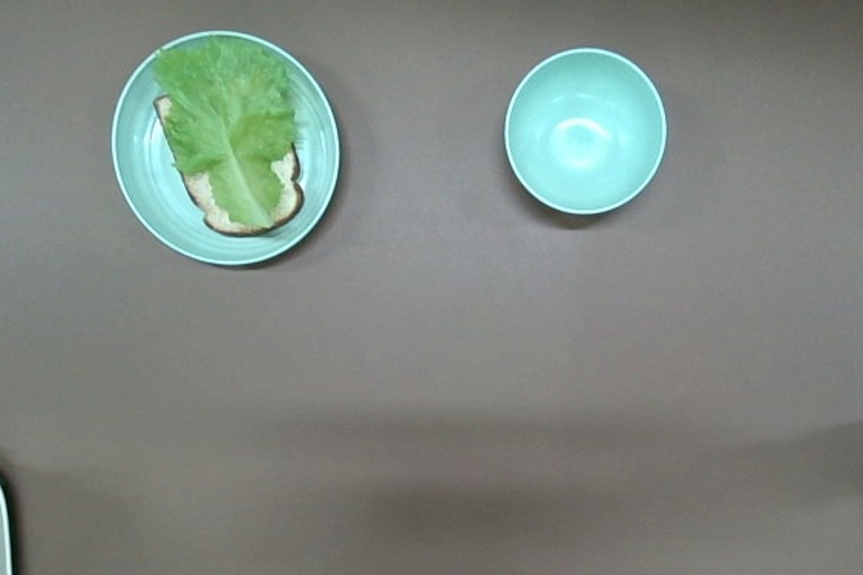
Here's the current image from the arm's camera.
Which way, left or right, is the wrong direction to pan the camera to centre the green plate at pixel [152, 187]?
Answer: right
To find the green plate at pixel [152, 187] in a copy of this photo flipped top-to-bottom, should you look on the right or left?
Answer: left
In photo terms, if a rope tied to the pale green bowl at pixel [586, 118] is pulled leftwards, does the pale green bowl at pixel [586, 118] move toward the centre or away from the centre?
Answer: toward the centre
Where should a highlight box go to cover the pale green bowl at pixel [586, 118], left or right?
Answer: right
